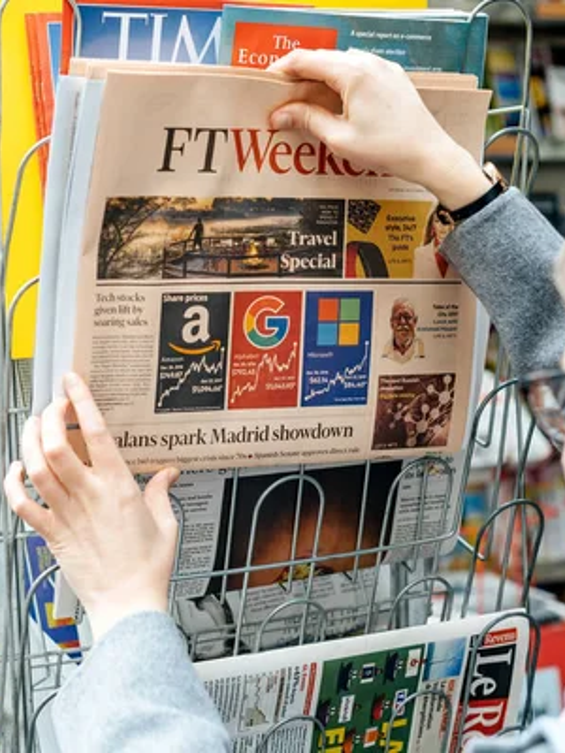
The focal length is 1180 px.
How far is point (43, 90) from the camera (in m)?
0.946
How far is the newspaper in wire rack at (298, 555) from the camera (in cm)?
112.2
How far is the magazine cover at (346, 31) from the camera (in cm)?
98.5
